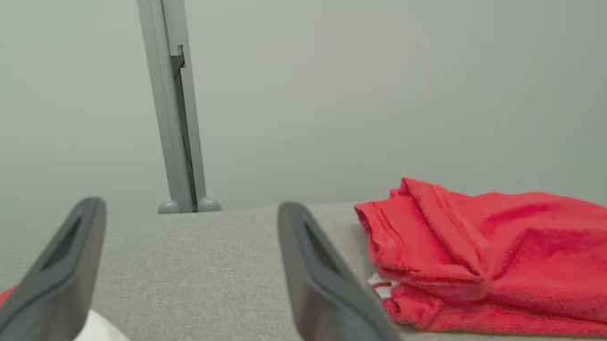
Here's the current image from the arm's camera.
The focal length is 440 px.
[request] Kindly provide the distance between pixel 503,304 and the folded red garment at pixel 532,266. In centimeters, please. Answer in JSON.
[reply] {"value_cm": 3.7}
[request] How far off is the folded red garment at pixel 532,266 from whoever took this picture (centimeters)? Answer in JSON.
[reply] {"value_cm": 31.7}
[request] Camera-to-pixel 309,74 range (centimeters)? Answer in JSON.
[reply] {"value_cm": 69.4}
[request] Find the depth of pixel 312,23. In centimeters, please. Answer in JSON.
[reply] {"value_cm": 66.6}
[request] what is the distance from camera to pixel 246,76 minus the distance to pixel 503,304
In centimeters, please. Answer in JSON.
[reply] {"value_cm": 38.9}
[request] So how far away from us is pixel 597,218 in this picture (centimeters)? Answer in JSON.
[reply] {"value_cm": 37.7}
[request] How far is pixel 354,145 from me, looking through this camera (centimeters)? Answer in JSON.
[reply] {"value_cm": 74.7}
